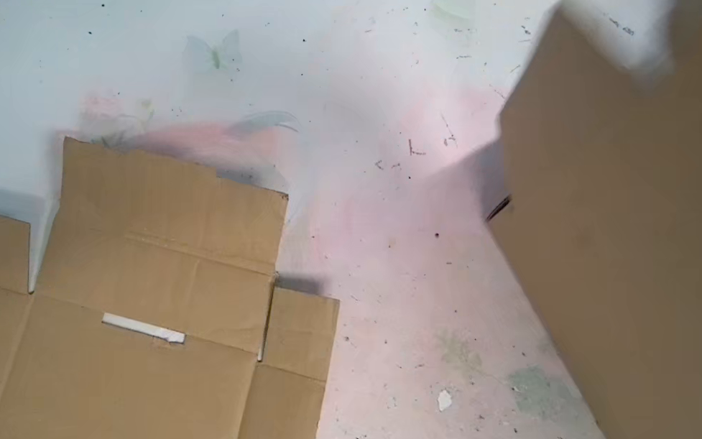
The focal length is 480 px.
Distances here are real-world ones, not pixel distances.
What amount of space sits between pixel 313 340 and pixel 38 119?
255mm

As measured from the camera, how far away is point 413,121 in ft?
1.269

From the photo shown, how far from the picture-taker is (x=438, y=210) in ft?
1.210

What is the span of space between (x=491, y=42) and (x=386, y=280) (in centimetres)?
20.2

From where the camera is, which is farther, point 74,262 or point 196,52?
point 196,52

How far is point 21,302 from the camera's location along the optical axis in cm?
29.3

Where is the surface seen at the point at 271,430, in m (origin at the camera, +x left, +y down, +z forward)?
(0.053, 0.130, 0.301)

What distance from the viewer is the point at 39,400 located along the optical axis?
277mm

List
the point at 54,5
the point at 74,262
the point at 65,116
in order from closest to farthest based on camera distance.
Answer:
1. the point at 74,262
2. the point at 65,116
3. the point at 54,5

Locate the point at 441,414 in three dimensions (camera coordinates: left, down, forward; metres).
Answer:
(-0.057, 0.122, 0.325)

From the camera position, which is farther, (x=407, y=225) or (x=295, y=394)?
(x=407, y=225)

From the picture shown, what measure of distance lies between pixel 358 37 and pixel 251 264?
192 mm

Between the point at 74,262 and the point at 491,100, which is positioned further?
the point at 491,100

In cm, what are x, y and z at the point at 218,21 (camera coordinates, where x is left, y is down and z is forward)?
(10.8, -14.4, 38.5)

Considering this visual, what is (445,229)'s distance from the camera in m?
0.365

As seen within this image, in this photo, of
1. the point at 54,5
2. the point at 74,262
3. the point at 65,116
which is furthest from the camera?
the point at 54,5

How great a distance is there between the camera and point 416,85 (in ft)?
1.302

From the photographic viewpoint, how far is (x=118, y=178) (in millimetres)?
310

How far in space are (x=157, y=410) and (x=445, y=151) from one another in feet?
0.880

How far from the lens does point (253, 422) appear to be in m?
0.300

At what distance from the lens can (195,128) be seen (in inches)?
13.95

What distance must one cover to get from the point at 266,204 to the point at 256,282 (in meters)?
0.051

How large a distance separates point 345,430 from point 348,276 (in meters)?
0.097
